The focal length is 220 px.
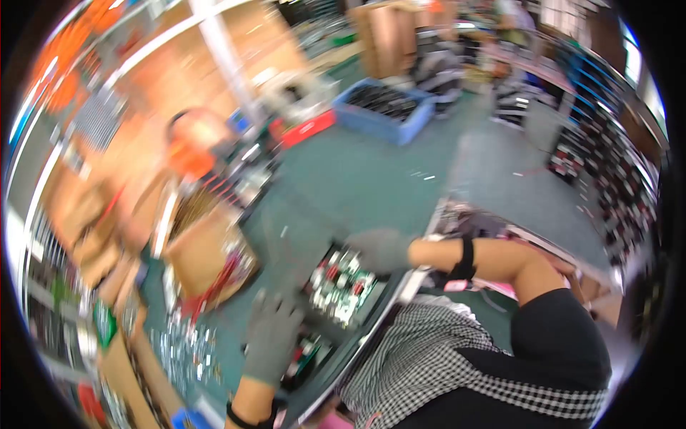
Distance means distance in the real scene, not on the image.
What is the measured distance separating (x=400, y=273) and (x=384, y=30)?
80.3 centimetres

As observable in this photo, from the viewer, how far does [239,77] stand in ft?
1.896

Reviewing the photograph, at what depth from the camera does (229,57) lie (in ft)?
1.608

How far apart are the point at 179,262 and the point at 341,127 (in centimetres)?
65.1

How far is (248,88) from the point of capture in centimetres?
63.9

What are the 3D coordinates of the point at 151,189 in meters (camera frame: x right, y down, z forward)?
(-0.631, -0.055, 0.535)

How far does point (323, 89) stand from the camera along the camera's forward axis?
74.5cm

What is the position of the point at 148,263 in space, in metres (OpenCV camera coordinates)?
(-0.726, 0.219, 0.576)

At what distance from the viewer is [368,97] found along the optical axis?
0.626 meters

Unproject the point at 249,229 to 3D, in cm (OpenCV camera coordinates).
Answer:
(-24.1, 6.3, 55.2)

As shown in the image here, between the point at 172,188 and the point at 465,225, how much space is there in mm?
1068

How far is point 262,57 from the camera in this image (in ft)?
2.468

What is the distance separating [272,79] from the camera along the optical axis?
27.57 inches

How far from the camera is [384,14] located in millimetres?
567

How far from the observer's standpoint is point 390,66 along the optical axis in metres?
0.731

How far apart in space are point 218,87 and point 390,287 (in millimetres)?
910

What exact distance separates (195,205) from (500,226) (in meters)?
0.875
